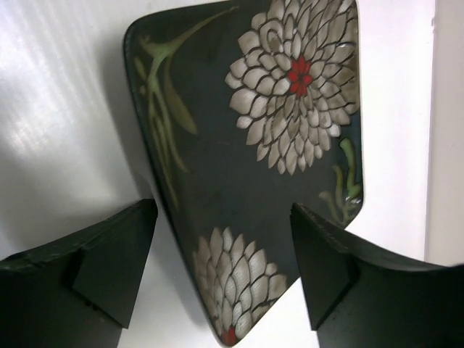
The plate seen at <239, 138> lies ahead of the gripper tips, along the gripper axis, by 4.7 cm.
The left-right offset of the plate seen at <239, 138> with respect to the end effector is 1.0 cm to the right.
